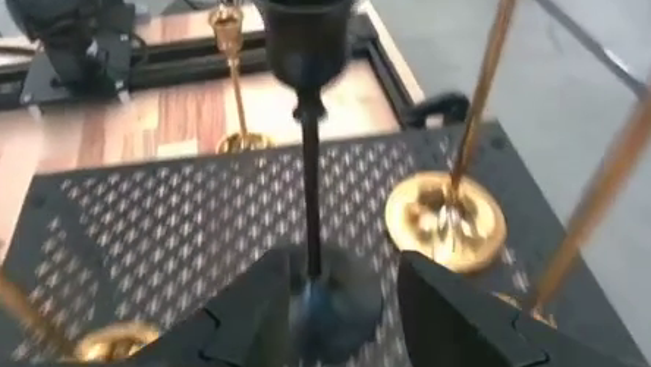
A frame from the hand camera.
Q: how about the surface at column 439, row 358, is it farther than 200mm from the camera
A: No
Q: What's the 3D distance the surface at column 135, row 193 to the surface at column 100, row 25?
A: 420mm
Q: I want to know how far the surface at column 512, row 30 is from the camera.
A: 2134mm
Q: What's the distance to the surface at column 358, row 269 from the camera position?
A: 234mm
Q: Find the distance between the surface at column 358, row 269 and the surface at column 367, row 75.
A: 392mm
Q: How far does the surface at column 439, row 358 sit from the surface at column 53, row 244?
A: 251mm
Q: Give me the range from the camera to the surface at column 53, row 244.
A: 262mm
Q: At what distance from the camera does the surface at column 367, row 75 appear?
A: 584mm
